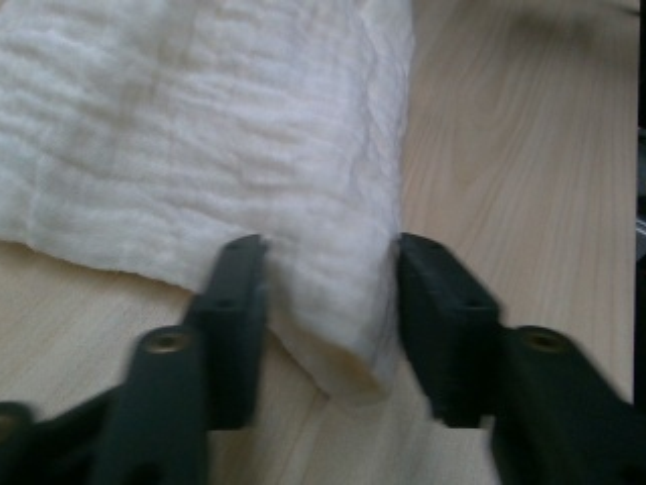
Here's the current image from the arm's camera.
Which object lies further away from the lens, the surface at (350, 89) or the surface at (418, 168)? -> The surface at (418, 168)
The cloth at (164, 152) and the surface at (491, 93): which one is nearer to the camera? -> The cloth at (164, 152)
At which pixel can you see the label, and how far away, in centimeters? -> No label in view, so I can't say.
